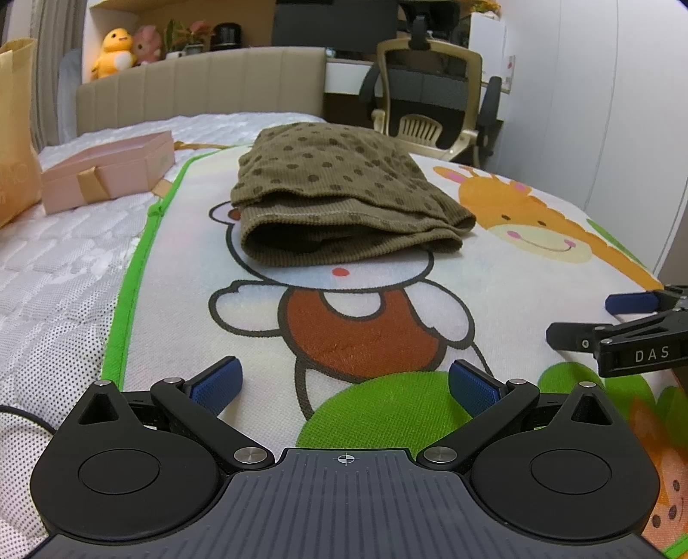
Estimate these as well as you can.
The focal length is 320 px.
the pink gift box at (108, 172) depth estimate:
33.8 centimetres
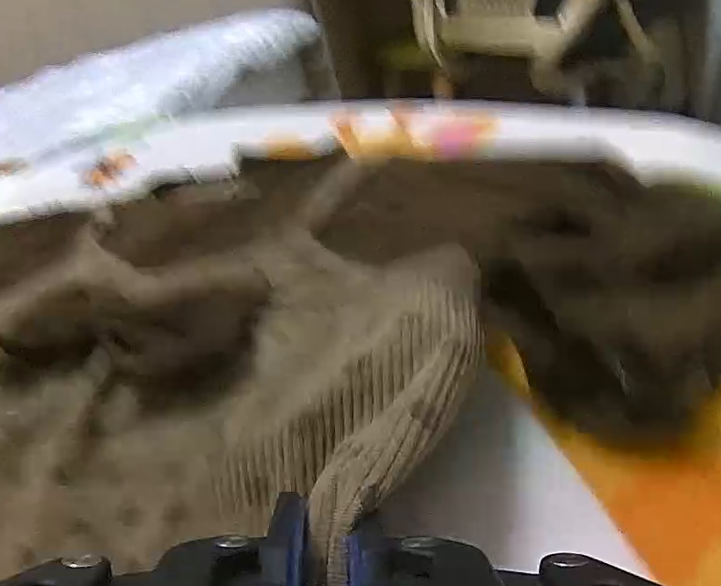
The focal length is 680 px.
pixel (711, 175) depth estimate:
37.8 centimetres
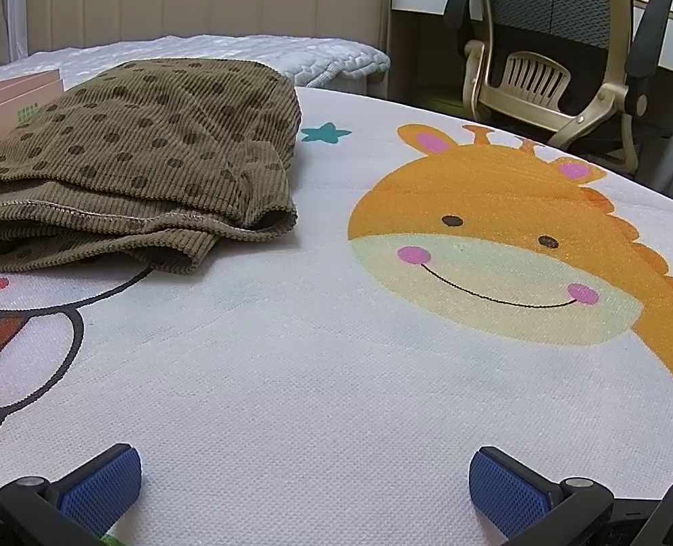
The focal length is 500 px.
the office chair at (561, 32) depth estimate:
119.5 centimetres
